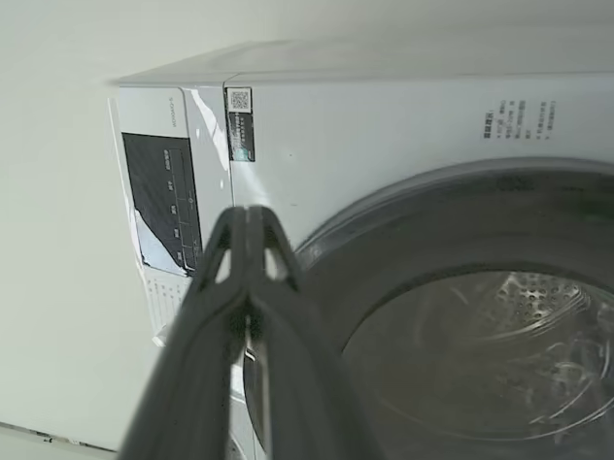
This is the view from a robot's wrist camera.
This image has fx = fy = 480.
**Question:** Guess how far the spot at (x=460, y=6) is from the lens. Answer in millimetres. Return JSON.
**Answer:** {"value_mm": 882}

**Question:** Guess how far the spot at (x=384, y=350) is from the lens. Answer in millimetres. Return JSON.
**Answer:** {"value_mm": 525}

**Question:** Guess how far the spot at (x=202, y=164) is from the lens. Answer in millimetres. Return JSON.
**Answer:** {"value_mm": 444}

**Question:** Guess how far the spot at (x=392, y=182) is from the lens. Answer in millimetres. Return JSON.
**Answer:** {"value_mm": 412}

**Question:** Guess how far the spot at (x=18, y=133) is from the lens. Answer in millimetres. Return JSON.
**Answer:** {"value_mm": 1006}

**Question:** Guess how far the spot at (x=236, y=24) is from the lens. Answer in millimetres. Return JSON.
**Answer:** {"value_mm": 948}

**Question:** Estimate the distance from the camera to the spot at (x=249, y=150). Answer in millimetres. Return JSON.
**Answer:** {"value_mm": 424}

